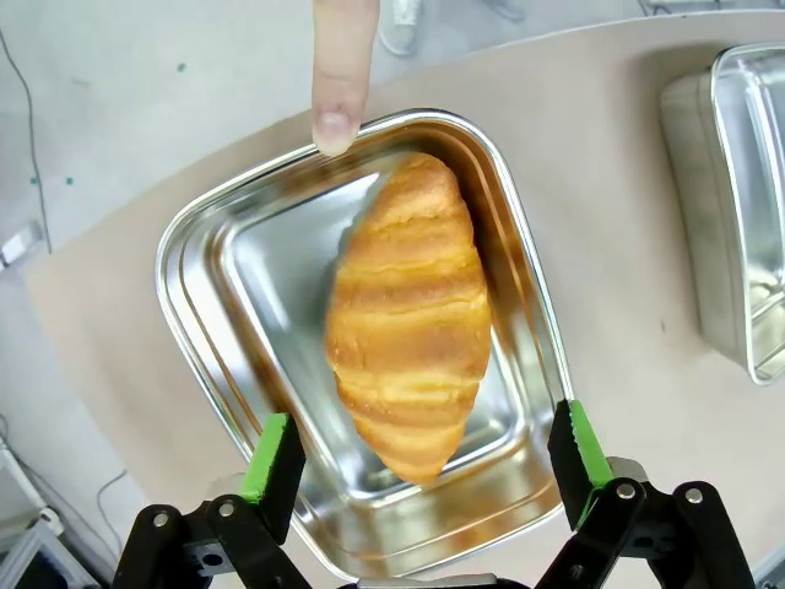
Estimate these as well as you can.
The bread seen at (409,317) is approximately 2.5 in in width.
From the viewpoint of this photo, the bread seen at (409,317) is 6.4 in away.
